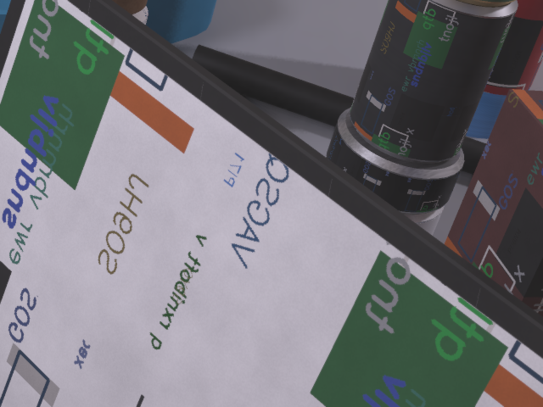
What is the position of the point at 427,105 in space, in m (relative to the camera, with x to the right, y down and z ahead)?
(0.093, -0.059, 0.775)

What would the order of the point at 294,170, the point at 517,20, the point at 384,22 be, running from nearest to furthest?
the point at 294,170 → the point at 384,22 → the point at 517,20

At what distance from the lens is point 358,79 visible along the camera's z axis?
1034mm

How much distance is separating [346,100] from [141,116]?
0.435 meters

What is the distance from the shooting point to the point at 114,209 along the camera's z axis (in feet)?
1.771

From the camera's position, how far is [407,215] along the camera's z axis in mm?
819

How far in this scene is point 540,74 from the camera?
1135 millimetres

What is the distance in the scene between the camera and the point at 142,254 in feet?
1.748

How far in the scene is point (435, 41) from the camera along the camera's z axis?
75.3 cm

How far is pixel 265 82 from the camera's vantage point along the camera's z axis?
94.4cm

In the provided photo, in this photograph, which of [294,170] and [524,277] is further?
[524,277]

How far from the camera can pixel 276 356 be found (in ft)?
1.622

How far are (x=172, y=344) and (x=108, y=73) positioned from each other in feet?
0.375

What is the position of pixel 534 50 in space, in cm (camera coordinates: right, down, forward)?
(19.7, -11.5, 97.1)

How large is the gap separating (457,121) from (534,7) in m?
0.197

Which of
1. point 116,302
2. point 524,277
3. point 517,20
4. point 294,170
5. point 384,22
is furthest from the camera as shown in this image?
point 517,20

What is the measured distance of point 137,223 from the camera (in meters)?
0.532

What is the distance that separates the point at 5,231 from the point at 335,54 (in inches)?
20.58

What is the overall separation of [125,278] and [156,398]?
0.169ft

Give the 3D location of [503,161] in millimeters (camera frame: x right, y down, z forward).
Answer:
(112, -20, 623)

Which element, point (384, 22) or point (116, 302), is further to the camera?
point (384, 22)

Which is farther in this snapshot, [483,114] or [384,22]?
[483,114]

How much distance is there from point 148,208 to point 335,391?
0.111 meters
